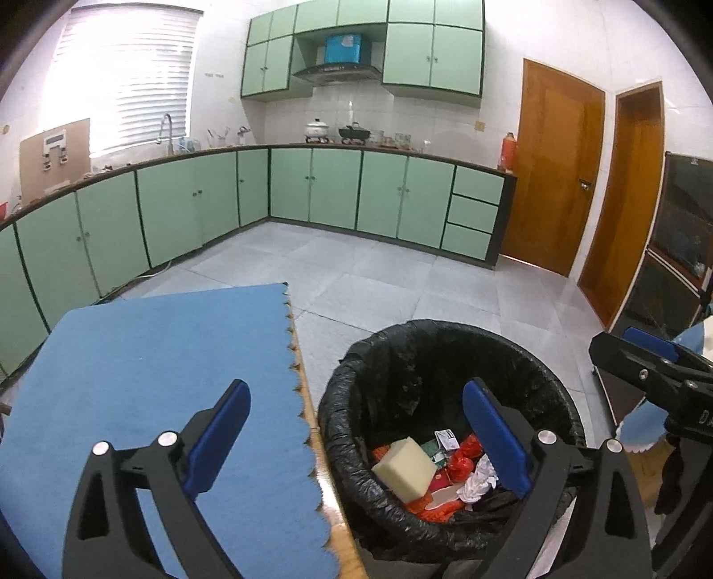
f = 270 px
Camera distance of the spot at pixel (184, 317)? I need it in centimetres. The spot at pixel (184, 317) sits about 39.7 centimetres away.
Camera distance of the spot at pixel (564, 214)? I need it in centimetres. The spot at pixel (564, 214) sits about 188.3 centimetres away.
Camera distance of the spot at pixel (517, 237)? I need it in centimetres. The spot at pixel (517, 237) sits about 219.1 centimetres away.
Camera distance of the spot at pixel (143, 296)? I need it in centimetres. The spot at pixel (143, 296) sits about 127.6 centimetres away.
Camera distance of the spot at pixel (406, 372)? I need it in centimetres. The spot at pixel (406, 372) sits about 39.1 centimetres away.
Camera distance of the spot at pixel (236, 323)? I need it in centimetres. The spot at pixel (236, 323) sits about 40.0 centimetres away.
